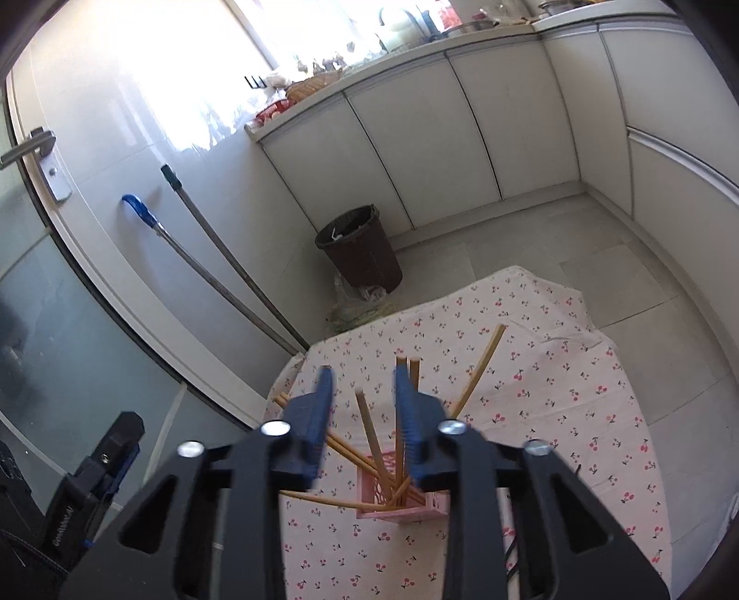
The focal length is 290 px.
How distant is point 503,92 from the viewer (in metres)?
0.724

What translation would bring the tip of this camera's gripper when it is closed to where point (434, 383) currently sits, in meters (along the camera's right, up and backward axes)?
(0.104, -0.082, -0.280)

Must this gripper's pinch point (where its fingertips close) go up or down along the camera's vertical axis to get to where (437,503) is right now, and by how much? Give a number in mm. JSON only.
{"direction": "down", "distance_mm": 171}

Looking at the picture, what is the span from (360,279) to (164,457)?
0.856 metres

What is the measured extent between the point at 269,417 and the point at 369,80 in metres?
1.082

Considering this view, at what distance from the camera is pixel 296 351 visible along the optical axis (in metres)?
0.675

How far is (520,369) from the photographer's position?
1.143 feet

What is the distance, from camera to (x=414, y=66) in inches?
28.47

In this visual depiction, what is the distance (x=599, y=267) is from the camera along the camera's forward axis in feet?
2.193

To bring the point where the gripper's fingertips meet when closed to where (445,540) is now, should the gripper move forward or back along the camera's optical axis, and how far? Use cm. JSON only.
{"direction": "forward", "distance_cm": 10.8}

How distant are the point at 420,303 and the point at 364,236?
0.975 feet

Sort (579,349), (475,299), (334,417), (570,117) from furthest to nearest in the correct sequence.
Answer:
(570,117), (475,299), (334,417), (579,349)

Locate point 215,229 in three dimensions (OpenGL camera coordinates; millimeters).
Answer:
(-419, 214, -705)

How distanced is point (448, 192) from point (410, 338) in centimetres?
79.2

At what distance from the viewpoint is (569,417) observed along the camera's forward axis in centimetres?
27.0

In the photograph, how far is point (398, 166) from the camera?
1.001 meters

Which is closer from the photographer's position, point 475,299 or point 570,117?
point 475,299

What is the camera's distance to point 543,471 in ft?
0.166

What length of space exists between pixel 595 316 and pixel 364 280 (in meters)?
0.784

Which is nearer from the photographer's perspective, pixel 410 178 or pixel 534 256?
pixel 534 256

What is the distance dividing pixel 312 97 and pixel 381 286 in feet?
2.519

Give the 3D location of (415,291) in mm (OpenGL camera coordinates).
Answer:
(185, 51, -1027)

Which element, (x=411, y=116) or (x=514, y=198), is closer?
(x=411, y=116)

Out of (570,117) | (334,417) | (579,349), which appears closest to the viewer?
(579,349)

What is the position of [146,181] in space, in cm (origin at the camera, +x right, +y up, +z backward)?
(-53.3, 30.2, -49.4)

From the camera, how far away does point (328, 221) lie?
3.938 ft

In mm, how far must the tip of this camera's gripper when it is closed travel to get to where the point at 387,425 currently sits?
309
